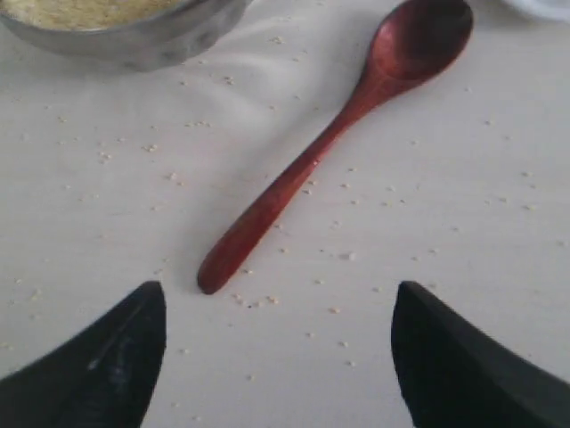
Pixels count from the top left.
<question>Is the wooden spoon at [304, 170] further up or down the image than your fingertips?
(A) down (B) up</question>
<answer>(B)</answer>
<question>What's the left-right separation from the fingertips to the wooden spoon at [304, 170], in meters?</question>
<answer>0.011 meters right</answer>
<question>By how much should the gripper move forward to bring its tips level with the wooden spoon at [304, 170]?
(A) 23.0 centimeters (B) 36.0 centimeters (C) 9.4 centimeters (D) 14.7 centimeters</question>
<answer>(C)</answer>
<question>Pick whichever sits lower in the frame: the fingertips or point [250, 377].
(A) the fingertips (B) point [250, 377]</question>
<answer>(B)</answer>
